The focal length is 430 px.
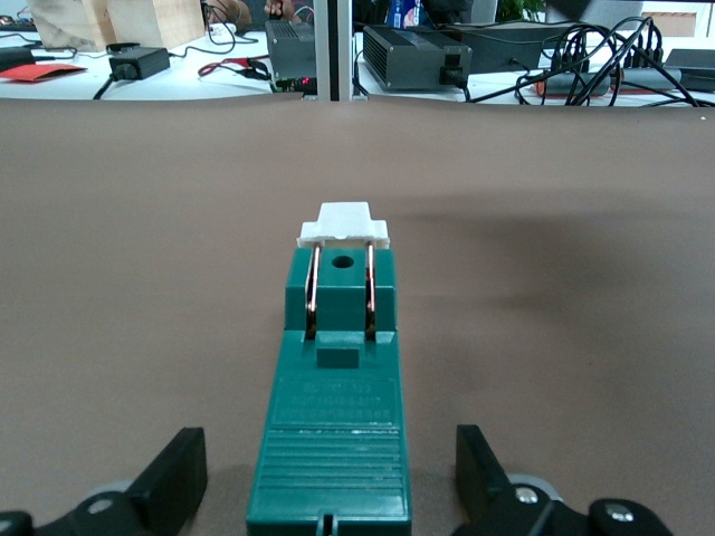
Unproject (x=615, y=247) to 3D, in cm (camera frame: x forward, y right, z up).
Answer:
(26.3, 15.5, 1.6)

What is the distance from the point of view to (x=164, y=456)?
128 millimetres

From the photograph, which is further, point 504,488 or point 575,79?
point 575,79

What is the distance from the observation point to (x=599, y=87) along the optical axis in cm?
57.6

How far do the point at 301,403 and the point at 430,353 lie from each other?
0.250 feet

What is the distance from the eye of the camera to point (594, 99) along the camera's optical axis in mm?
588

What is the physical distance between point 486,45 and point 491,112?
0.276 metres

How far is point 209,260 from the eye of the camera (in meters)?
0.248

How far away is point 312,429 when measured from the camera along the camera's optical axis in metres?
0.124

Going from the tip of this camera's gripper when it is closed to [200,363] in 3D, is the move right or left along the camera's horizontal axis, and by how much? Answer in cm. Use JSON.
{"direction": "left", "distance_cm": 5.8}

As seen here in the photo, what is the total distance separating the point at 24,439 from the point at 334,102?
45.0 cm

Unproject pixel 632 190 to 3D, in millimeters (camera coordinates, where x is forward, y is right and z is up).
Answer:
(331, 210, 64)

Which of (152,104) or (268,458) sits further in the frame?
(152,104)

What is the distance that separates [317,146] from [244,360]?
0.263 meters

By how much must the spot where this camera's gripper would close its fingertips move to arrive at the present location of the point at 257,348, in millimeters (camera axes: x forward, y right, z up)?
(28, -36, 28)

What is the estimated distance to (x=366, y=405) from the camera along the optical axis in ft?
0.429

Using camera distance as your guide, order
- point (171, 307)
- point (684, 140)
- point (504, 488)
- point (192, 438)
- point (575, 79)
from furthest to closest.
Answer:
point (575, 79) > point (684, 140) > point (171, 307) > point (192, 438) > point (504, 488)

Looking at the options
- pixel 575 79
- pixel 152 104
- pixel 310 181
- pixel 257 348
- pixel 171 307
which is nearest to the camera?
pixel 257 348

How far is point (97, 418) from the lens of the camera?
6.37 inches

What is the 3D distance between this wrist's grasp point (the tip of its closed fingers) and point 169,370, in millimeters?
75

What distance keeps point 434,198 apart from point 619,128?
28.0 centimetres

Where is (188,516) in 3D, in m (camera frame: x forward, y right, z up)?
(0.134, -0.054, -0.076)

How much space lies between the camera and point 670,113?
1.675 ft

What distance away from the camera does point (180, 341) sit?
0.642 ft

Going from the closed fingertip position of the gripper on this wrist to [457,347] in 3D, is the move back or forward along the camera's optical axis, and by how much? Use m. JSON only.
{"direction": "forward", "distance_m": 0.029}

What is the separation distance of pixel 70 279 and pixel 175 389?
0.110 meters

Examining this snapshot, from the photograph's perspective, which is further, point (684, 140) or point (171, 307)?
point (684, 140)
